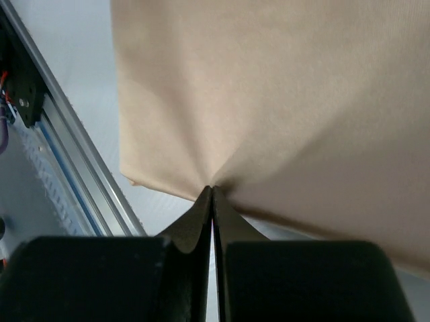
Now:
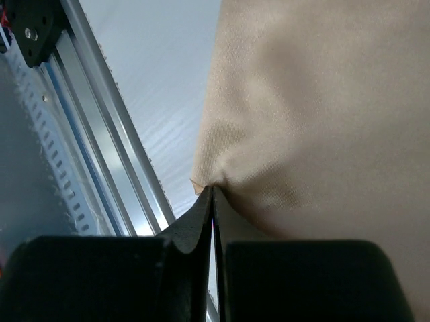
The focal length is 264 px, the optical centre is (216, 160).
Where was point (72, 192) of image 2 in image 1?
[70, 221]
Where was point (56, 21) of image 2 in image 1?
[38, 88]
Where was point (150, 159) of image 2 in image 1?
[112, 175]
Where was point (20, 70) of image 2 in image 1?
[24, 133]
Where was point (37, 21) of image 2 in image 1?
[28, 92]
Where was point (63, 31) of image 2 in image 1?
[45, 95]
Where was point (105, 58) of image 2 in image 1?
[73, 107]
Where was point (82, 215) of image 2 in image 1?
hidden
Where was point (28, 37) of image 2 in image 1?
[22, 105]
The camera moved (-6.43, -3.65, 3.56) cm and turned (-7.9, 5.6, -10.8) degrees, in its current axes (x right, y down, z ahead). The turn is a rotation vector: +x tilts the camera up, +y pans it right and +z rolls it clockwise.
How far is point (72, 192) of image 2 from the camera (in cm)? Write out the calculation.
Match in image 1: (70, 221)
Lens distortion: small
Corrected for the turn = (70, 221) rotated by (7.9, -5.6, 10.8) degrees = (31, 154)
Parallax in x = 31 - 72 = -41 px
Pixels from centre = 31 - 216 = -185 px
Depth = (focal length * move right - pixels from centre * move ahead) / parallax = (264 * (-6.43) - (-185) * 3.56) / (-41) = (-1697.52 - (-658.6)) / (-41) = -1038.92 / (-41) = 25.3 cm
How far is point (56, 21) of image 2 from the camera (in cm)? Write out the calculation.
Match in image 1: (38, 88)
Lens distortion: small
Corrected for the turn = (38, 88) rotated by (7.9, -5.6, 10.8) degrees = (8, 0)
Parallax in x = 8 - 56 = -48 px
Pixels from centre = 8 - 216 = -208 px
Depth = (focal length * move right - pixels from centre * move ahead) / parallax = (264 * (-6.43) - (-208) * 3.56) / (-48) = (-1697.52 - (-740.48)) / (-48) = -957.04 / (-48) = 19.9 cm
